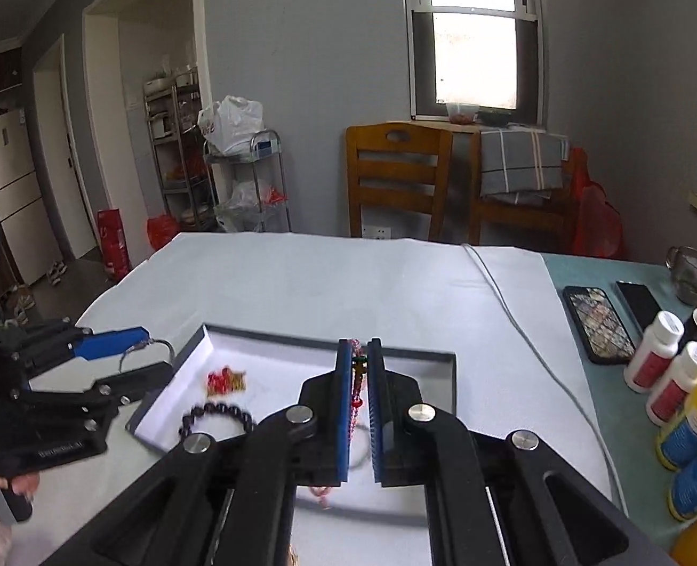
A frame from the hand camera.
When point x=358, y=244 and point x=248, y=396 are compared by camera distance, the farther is point x=358, y=244.
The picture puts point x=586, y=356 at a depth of 318 mm.
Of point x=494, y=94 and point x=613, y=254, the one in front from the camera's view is point x=613, y=254.
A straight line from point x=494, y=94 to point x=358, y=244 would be 985 mm long.
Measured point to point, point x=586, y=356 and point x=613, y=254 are 725 mm apart.
